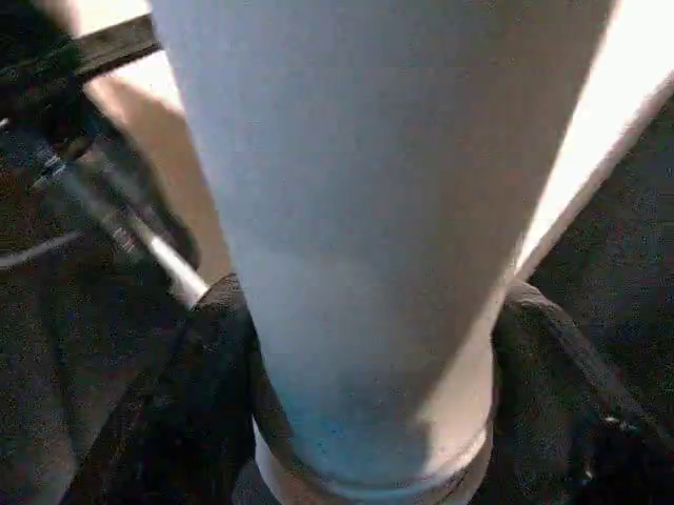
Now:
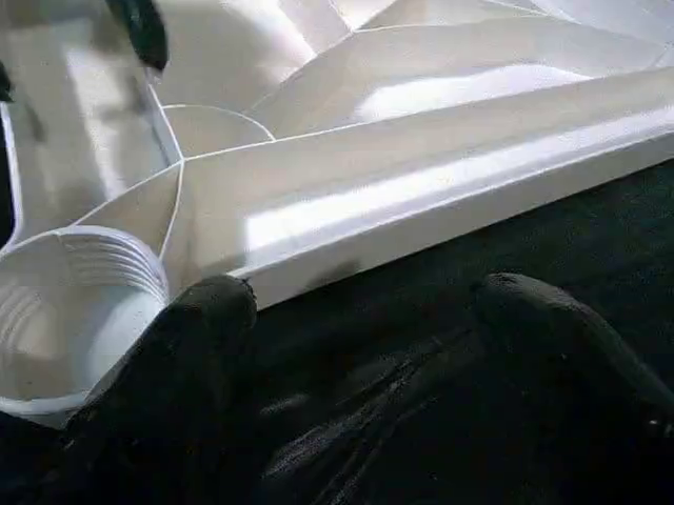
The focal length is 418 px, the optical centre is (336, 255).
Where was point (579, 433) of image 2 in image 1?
on the gripper
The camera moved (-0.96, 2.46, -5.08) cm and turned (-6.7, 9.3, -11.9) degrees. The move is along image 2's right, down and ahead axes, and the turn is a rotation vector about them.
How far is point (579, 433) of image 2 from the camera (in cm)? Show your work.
Match in image 1: it moves with the camera, so can't triangulate
Depth ≈ 7.3 cm
